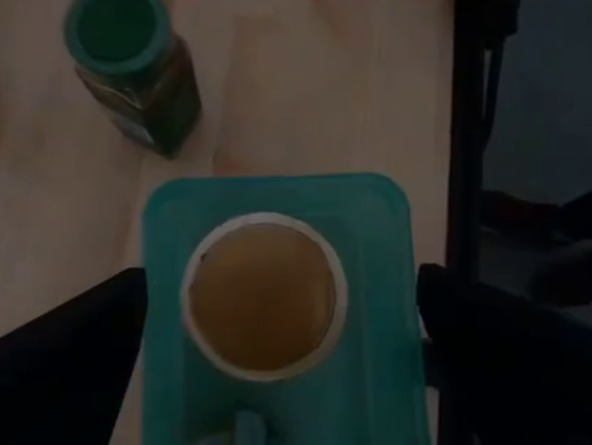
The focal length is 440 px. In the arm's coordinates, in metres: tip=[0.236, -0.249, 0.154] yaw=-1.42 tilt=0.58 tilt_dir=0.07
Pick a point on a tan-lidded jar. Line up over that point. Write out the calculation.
Tan-lidded jar: pixel (261, 296)
Spot straight below the gripper: (264, 290)
Error right in the image ≈ 0.000 m
Error up in the image ≈ -0.002 m
Image right, in the arm's axes = (cos(yaw), sin(yaw)) = (cos(-1.42), sin(-1.42)) = (0.150, -0.989)
Image up, in the arm's axes = (-sin(yaw), cos(yaw)) = (0.989, 0.150)
Move = error right × image right + error up × image up = 0.000 × (0.150, -0.989) + (-0.002) × (0.989, 0.150) = (-0.002, 0.000) m
New position = tip + move = (0.236, -0.249) + (-0.002, 0.000) = (0.234, -0.249) m
Length of the move = √((-0.002)² + 0.000²) = 0.002 m
Lined up already (within 0.02 m)? 0.002 < 0.02, so yes
